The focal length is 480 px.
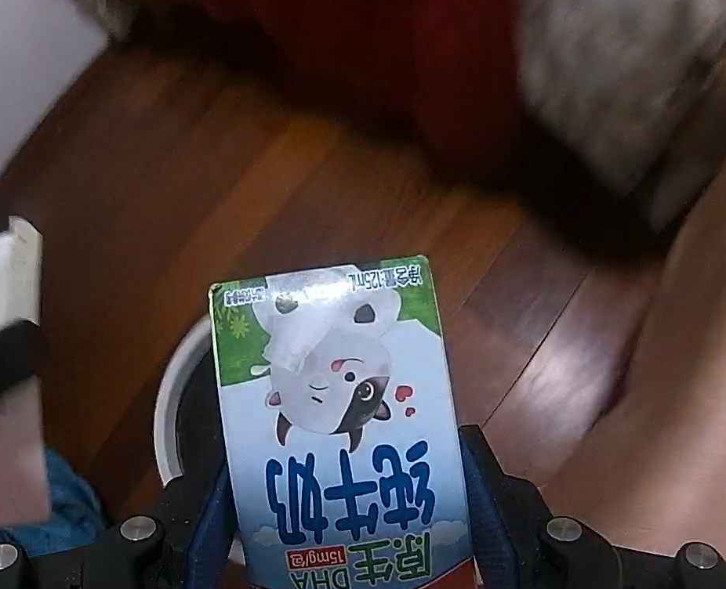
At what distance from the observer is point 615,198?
2.169 ft

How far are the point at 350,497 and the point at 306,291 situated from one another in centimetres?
4.4

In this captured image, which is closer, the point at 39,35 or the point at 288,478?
the point at 288,478

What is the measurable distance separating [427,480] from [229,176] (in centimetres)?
89.9

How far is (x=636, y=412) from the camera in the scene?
0.260 m

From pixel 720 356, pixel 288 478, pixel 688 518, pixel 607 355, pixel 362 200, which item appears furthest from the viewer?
pixel 362 200

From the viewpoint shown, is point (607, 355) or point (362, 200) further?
point (362, 200)

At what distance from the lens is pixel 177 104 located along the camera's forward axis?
3.494 feet

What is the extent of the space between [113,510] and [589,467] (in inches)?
30.54

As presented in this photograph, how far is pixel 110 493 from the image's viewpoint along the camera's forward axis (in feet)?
2.370

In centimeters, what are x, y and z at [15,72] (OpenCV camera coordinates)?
(-104.4, -68.8, 107.5)

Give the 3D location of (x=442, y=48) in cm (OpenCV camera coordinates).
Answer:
(9.5, -29.0, 51.4)

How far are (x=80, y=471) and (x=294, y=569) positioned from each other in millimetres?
890

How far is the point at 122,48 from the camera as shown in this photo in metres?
1.303

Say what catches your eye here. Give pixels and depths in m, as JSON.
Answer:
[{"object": "milk carton", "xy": [346, 446], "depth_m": 0.096}, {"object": "white bin", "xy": [171, 395], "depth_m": 0.429}]

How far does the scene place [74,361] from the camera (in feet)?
2.821

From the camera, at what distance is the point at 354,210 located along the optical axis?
78.9 cm

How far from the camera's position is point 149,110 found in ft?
3.600
